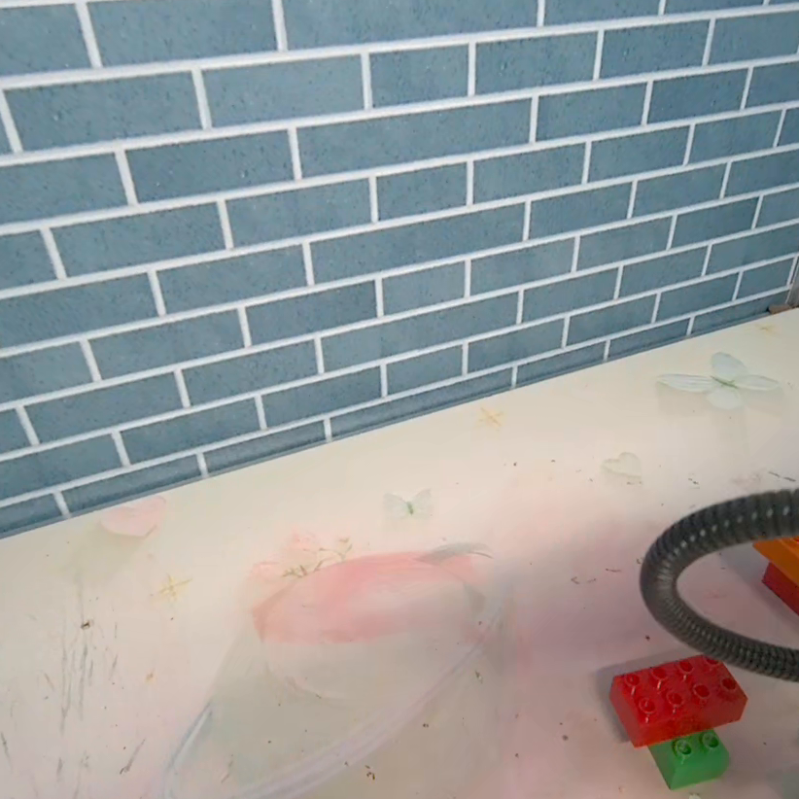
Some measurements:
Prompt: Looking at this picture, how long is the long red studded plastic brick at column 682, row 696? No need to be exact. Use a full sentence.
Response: The longest measurement of the long red studded plastic brick at column 682, row 696 is around 0.07m.

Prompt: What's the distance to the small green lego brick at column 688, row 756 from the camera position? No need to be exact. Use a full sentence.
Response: The camera is separated from the small green lego brick at column 688, row 756 by 0.35m.

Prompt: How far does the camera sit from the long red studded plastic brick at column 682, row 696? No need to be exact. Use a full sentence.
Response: Along the camera's viewing axis, the long red studded plastic brick at column 682, row 696 is 0.35m out.

